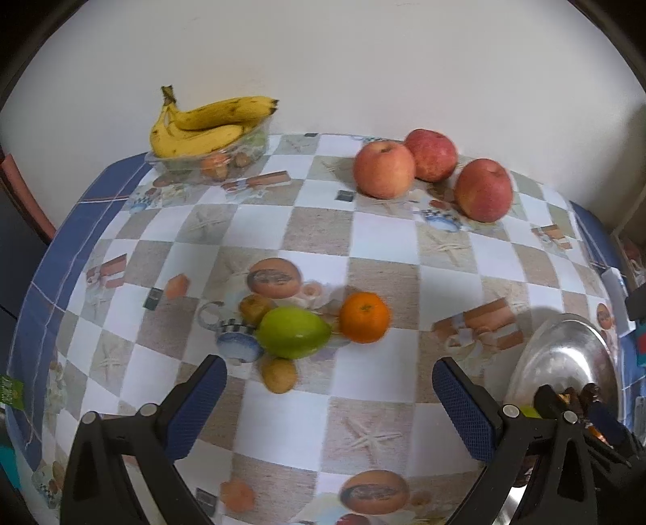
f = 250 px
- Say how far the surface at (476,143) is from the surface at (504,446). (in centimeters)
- Measured point to point, the surface at (476,143) and the surface at (504,446) are 43.1 centimeters apart.
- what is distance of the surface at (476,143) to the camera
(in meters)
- Measured from the camera, the surface at (476,143) is 0.309 meters away.
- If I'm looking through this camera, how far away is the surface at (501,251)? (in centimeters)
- Measured from the camera, the surface at (501,251) is 23.0 centimeters away.
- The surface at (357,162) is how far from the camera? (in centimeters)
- The surface at (357,162) appears at a camera distance of 24.9 centimeters.
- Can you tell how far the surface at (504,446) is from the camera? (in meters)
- The distance between the lens and the surface at (504,446) is 0.046 meters.
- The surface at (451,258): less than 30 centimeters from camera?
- Yep
